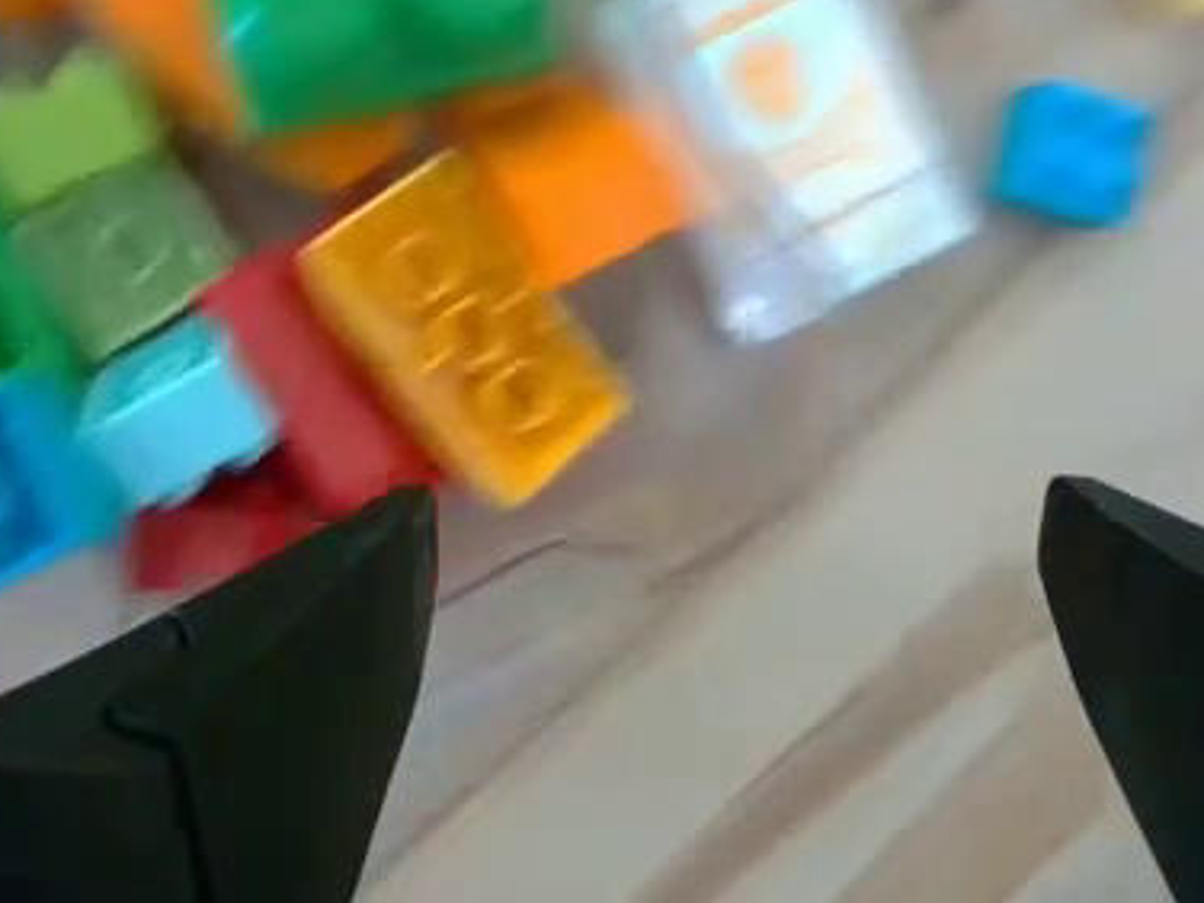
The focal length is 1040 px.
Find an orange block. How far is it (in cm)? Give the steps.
Location: (568, 158)
Edges: (503, 205), (642, 119)
Size in the image = √((642 - 503)² + (205 - 119)²) = 163 px
Physical size ≈ 3.4 cm
Depth = focal length × physical size / size in the image = 1040 × 3.4 / 163 = 21.7 cm
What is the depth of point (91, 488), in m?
0.190
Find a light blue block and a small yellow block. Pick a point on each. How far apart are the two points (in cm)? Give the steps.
Light blue block: at (177, 421), depth ≈ 19.9 cm
Small yellow block: at (491, 366), depth ≈ 20.5 cm
Gap across the image ≈ 6.1 cm
Depth gap = 20.5 - 19.9 = 0.6 cm
Straight-line distance = √(gap across the image² + depth gap²) = √(6.1² + 0.6²) = 6.1 cm
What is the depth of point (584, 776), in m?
0.276
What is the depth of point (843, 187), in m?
0.257
